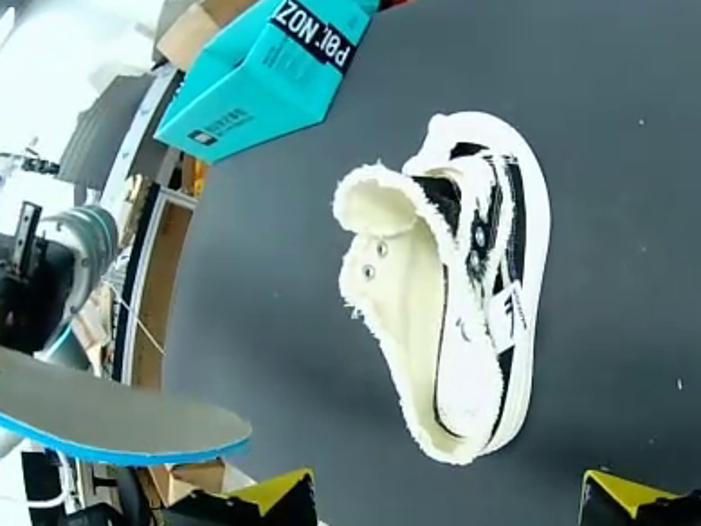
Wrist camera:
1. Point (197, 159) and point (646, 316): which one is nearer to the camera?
Point (646, 316)
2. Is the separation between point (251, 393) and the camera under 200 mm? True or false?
False
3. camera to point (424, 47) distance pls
418 mm
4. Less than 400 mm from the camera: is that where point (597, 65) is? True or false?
True
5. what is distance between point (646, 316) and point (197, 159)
1831 mm
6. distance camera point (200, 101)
485 mm
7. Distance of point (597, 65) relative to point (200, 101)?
488 mm
